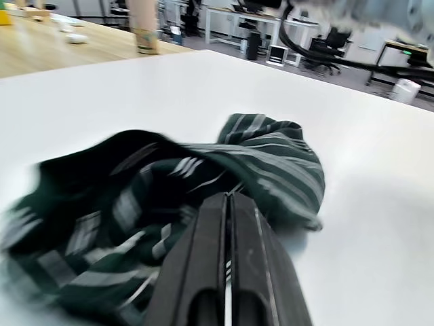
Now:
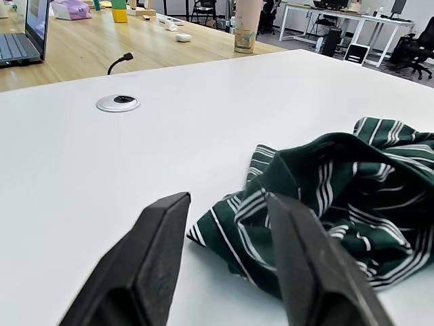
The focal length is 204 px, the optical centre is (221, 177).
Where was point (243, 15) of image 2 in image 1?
[137, 14]
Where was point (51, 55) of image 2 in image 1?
out of view
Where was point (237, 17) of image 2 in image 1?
[132, 16]
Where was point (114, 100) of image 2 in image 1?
out of view
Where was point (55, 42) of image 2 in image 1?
out of view
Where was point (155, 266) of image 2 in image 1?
on the gripper
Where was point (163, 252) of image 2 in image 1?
on the gripper
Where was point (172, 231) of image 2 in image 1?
on the gripper
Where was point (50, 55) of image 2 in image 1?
out of view
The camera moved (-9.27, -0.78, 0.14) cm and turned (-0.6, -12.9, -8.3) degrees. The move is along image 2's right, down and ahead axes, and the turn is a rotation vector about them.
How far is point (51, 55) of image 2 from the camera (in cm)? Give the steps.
Same point in image 1: out of view, so can't triangulate
Estimated depth: about 45.6 cm
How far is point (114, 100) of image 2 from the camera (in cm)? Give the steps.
Same point in image 1: out of view, so can't triangulate
Estimated depth: about 29.5 cm
